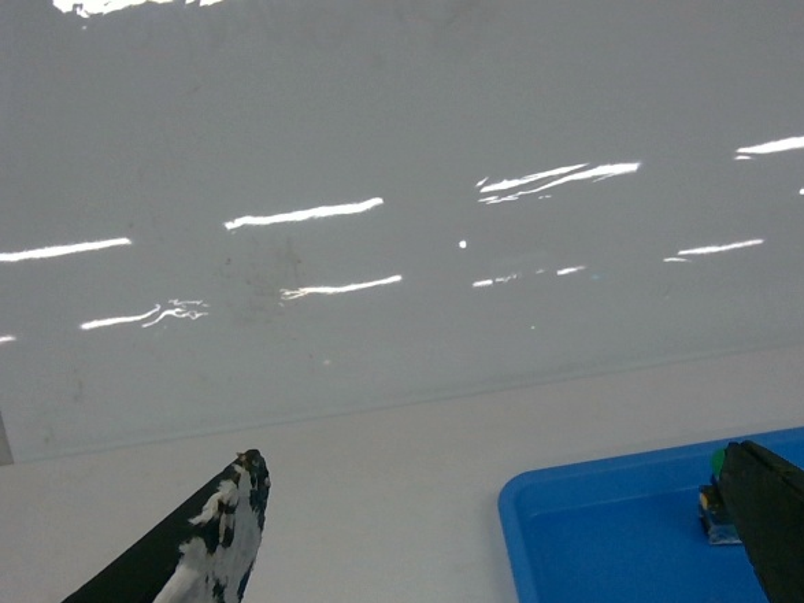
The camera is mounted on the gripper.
| claw tip to the tray at (517, 511) distance (mm) | 371 |
